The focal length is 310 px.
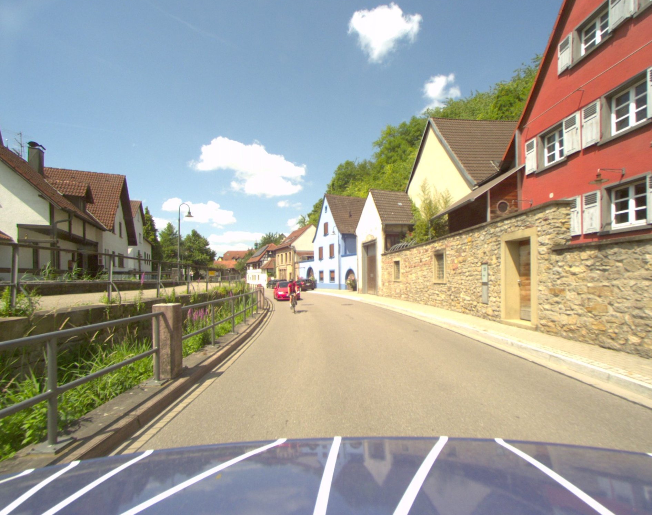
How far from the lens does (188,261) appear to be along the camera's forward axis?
80.7m

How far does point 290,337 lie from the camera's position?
8972 millimetres

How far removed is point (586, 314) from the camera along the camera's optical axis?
5.59 m

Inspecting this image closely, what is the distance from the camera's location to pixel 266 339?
8911 millimetres

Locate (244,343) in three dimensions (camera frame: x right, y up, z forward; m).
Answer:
(-2.13, -2.27, 8.21)

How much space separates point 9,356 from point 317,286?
38.4 metres

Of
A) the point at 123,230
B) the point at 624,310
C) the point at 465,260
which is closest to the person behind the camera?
the point at 624,310

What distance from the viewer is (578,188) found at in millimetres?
9018

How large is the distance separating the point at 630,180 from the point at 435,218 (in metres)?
7.63

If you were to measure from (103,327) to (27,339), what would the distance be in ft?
4.71

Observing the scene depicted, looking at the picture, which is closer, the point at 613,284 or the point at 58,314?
the point at 613,284

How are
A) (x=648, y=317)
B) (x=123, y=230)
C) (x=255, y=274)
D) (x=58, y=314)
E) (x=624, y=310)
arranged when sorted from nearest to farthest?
(x=648, y=317) < (x=624, y=310) < (x=58, y=314) < (x=123, y=230) < (x=255, y=274)

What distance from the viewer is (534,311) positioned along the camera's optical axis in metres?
6.97

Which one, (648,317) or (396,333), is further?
(396,333)

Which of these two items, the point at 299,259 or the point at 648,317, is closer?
the point at 648,317

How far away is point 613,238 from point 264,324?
11.0m

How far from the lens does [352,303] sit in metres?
19.4

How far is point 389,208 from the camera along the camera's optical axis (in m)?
23.0

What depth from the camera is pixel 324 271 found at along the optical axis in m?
39.8

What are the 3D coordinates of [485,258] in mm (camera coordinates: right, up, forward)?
(4825, -45, 9274)

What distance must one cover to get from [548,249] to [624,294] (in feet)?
6.20

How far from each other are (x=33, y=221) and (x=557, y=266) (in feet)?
66.9

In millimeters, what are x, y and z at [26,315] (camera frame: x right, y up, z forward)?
(-4119, -816, 4457)
